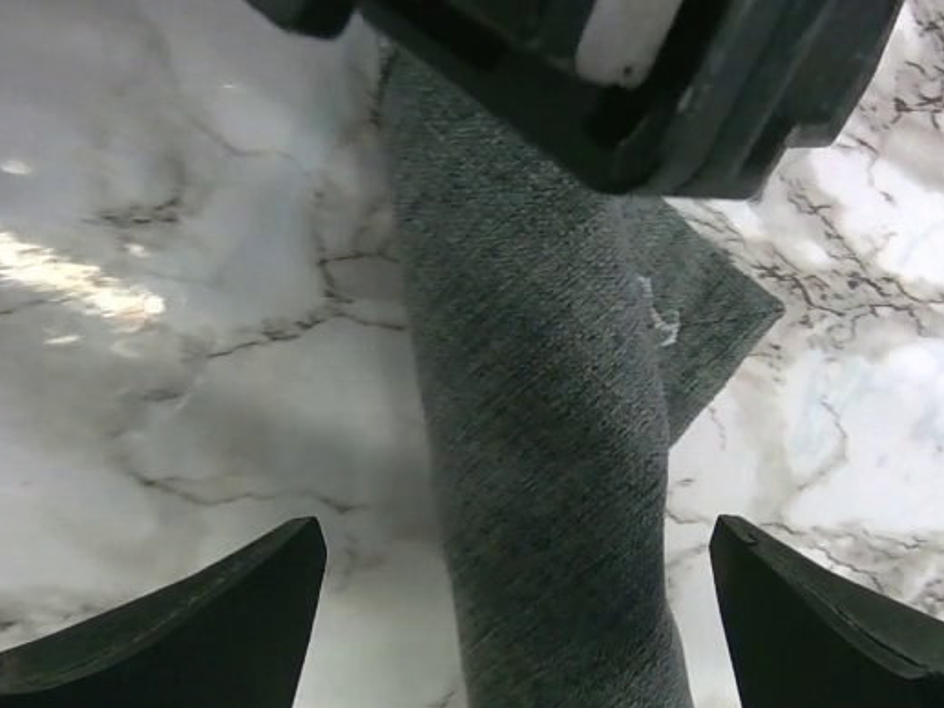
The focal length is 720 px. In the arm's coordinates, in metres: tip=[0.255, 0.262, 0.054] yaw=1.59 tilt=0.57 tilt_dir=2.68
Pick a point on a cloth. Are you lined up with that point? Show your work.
Cloth: at (548, 287)
Where the gripper would land: (514, 536)
Gap right in the picture ≈ 0.008 m
Gap up in the picture ≈ 0.050 m
Picture right, in the arm's axes = (cos(yaw), sin(yaw)) = (cos(1.59), sin(1.59)) = (-0.019, 1.000)
Picture up, in the arm's axes = (-sin(yaw), cos(yaw)) = (-1.000, -0.019)
Move = gap right · picture right + gap up · picture up = 0.008 · (-0.019, 1.000) + 0.050 · (-1.000, -0.019) = (-0.050, 0.007) m
Target = tip + move = (0.255, 0.262) + (-0.050, 0.007) = (0.205, 0.269) m
Distance to move = √((-0.050)² + 0.007²) = 0.050 m
Lined up (within 0.02 m)? 0.050 ≥ 0.02, so no
